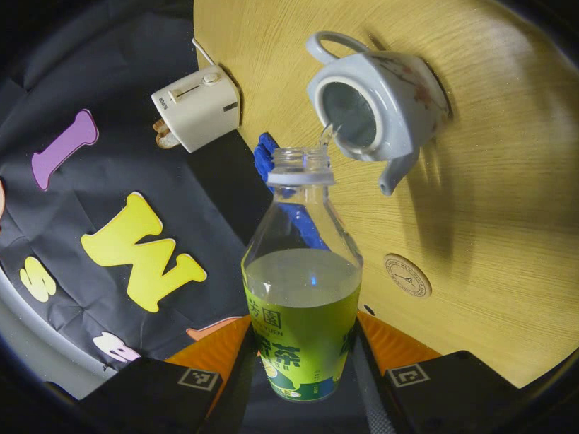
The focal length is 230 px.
From where the picture was taken, the point at <215, 63> is about 35.0 centimeters away.
The point at <145, 326> is at a depth of 59.0 centimeters.
The camera is separated from the point at <176, 87> by 31.1 centimeters.
The point at <145, 326> and the point at <176, 87> sit about 81.4 centimeters from each other.
The z-distance from the camera to the point at <276, 239> is 9.3 centimeters.
Between the point at <215, 63> and the point at <447, 336>, the distance is 73.7 centimeters.
The distance from the point at <469, 250> to the point at <242, 146> is 59.4 centimeters.
